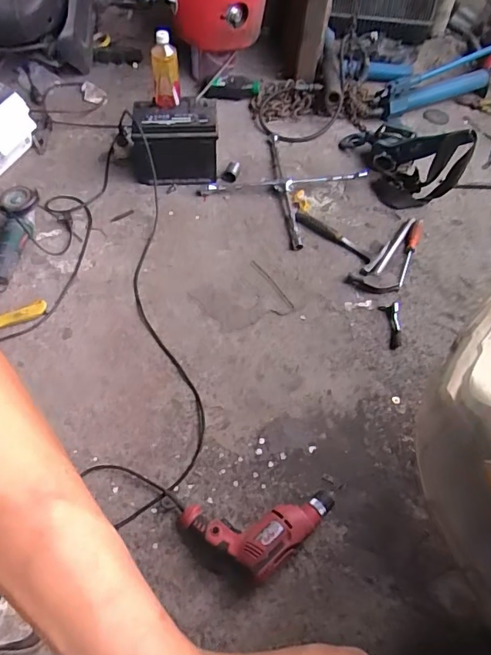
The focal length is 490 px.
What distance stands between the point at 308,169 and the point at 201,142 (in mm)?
387

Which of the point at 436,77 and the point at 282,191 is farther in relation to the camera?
the point at 436,77

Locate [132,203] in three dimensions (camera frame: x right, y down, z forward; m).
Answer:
(-0.341, -0.374, 1.486)

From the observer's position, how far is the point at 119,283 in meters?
1.276

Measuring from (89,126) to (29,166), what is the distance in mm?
257

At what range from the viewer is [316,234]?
4.616 feet

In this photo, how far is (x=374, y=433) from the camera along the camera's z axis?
1.066 meters

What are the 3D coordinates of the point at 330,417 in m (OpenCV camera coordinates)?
(0.189, 0.200, 1.089)

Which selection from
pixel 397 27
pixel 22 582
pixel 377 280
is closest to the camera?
pixel 22 582

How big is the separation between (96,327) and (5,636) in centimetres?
64.9

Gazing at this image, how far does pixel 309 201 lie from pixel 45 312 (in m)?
0.815

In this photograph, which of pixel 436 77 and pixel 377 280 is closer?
pixel 377 280

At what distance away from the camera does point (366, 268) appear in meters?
1.323

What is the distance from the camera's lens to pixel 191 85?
191.1 cm

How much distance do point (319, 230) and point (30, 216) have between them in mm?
800

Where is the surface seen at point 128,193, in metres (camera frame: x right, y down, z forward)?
(-0.359, -0.412, 1.512)

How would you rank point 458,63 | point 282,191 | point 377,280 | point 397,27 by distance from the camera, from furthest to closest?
point 397,27, point 458,63, point 282,191, point 377,280

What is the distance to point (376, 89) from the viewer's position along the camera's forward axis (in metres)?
1.700

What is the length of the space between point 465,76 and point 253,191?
2.932ft

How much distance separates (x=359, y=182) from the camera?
1.519 m

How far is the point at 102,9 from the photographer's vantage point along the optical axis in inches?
89.51

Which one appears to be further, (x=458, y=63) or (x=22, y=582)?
(x=458, y=63)

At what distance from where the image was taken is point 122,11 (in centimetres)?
223.4
